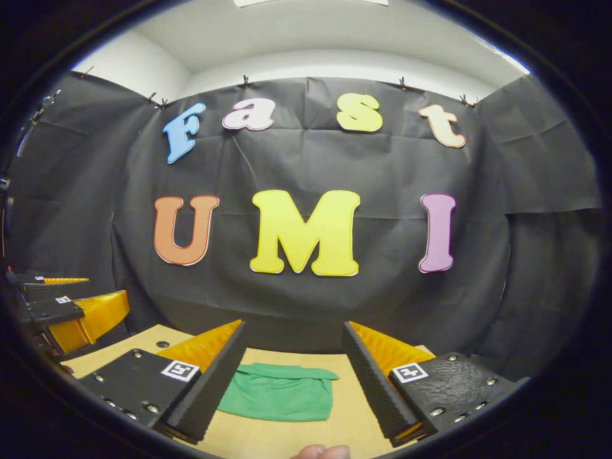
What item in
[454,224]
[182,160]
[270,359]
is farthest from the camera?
[182,160]

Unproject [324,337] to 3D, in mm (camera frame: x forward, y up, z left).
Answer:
(609, -418, -69)

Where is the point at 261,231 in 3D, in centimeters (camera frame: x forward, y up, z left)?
(65.3, -0.8, 14.6)

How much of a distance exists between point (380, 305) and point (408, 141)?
0.728 meters

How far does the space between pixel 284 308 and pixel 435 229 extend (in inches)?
23.58

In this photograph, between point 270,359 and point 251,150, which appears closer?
point 270,359

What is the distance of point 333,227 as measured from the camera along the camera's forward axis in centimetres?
64.4

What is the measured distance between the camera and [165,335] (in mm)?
544

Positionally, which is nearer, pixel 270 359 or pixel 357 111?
pixel 270 359

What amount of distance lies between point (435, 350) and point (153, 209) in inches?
53.33

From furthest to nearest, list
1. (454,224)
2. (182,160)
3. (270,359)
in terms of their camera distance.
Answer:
(182,160), (454,224), (270,359)

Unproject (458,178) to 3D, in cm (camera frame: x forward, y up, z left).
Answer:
(64.0, 24.1, -62.4)

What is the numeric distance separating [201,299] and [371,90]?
129.7 cm

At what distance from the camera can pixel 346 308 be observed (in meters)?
0.610

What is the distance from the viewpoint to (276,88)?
75.7 cm

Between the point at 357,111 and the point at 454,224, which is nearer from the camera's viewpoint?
the point at 454,224

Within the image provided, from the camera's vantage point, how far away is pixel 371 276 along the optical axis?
24.31 inches

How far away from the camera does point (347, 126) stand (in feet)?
2.400

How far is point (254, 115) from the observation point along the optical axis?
736 millimetres

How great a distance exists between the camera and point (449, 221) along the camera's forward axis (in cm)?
60.8

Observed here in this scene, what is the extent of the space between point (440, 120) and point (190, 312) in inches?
57.14

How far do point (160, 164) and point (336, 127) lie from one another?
77.4 centimetres

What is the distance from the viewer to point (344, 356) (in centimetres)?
58.6
